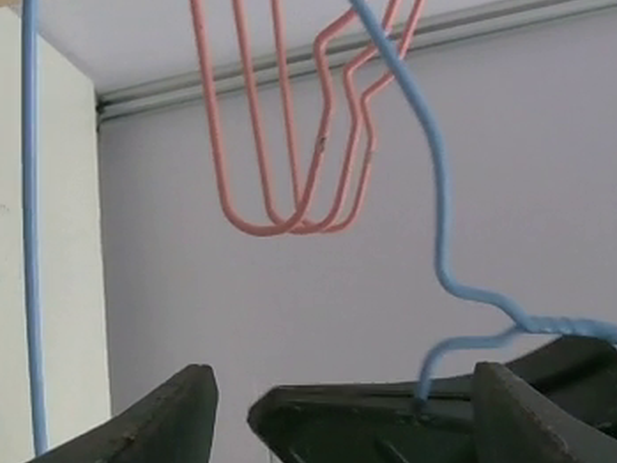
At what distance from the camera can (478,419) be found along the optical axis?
0.143 m

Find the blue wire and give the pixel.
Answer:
(441, 223)

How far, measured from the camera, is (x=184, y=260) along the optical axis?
90.3 cm

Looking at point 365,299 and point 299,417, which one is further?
point 365,299

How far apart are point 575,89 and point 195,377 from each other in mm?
804

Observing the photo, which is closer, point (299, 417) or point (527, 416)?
point (527, 416)

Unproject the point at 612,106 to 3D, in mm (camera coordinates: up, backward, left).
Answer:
(148, -816, -362)

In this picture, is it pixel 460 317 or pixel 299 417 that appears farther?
pixel 460 317

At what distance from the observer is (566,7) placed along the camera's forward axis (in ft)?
2.772

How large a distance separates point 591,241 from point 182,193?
517 millimetres

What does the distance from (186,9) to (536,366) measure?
69.9 cm

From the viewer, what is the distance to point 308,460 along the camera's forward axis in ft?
0.642

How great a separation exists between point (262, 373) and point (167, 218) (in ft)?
0.814

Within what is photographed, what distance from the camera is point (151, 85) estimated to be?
3.129 ft

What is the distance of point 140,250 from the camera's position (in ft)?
3.031

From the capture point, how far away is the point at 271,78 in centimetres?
93.3

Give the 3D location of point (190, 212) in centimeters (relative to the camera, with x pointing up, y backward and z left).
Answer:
(2.2, -92.1, 15.4)

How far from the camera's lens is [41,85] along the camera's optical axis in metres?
0.792
